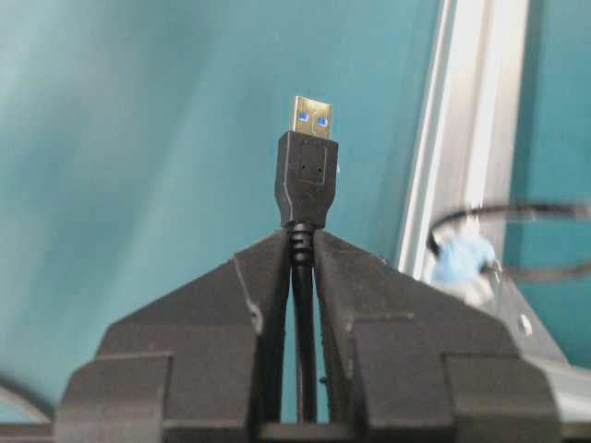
Query: How much further from the camera does the spot at (x=98, y=253) appear to be than the plug at pixel (x=307, y=170)? Report lengths in metres.
Result: about 0.049m
Query: How much further from the camera does the spot at (x=398, y=16) appear to be than the spot at (x=79, y=407)? Report lengths in metres.
Result: about 0.199m
Query: How much further from the camera does the spot at (x=143, y=193) appear to be than the spot at (x=359, y=275)? Report lengths in metres.
Result: about 0.115m
Query: How much further from the camera does the spot at (x=366, y=94) appear to be than the spot at (x=117, y=397)? Report lengths in metres.
Result: about 0.183m
